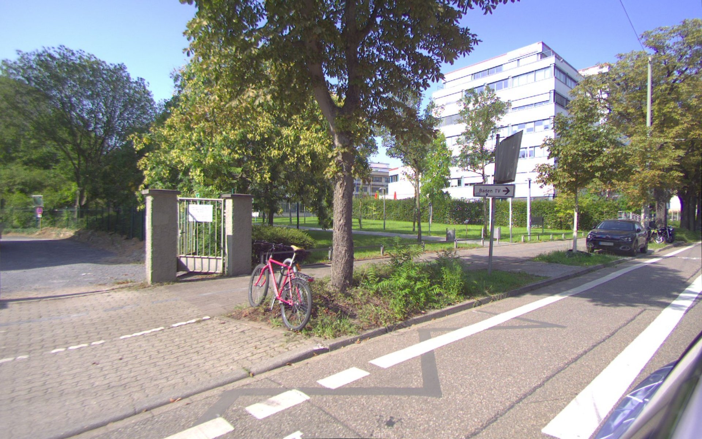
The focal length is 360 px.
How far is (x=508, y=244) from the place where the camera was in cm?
1789

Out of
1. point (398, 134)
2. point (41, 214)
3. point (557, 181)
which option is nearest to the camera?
point (398, 134)

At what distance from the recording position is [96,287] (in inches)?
292

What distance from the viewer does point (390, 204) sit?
55.3 meters

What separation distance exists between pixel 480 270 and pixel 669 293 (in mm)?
3727

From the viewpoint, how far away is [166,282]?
7610 millimetres

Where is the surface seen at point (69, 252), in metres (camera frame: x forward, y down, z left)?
(17.18, 1.68, 13.09)

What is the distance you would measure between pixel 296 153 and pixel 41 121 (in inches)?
954

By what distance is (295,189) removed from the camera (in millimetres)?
12606

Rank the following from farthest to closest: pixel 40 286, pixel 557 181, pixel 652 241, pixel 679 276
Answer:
pixel 652 241, pixel 557 181, pixel 679 276, pixel 40 286

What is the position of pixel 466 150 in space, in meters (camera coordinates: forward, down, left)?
(22.50, -3.89, -7.46)

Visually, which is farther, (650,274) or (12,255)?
(12,255)

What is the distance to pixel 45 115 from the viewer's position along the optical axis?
25433 millimetres

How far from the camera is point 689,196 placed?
106 feet

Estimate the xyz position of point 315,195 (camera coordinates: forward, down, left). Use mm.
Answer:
(19985, -1071, 1694)

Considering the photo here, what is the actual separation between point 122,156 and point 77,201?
14.7 meters

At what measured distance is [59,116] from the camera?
87.1 ft

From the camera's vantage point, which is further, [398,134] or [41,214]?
[41,214]

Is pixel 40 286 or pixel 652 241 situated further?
pixel 652 241

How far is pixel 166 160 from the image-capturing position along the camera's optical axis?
12.0m

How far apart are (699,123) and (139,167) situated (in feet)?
104

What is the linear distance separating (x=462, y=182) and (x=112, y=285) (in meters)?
50.9

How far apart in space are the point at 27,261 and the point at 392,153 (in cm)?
1619
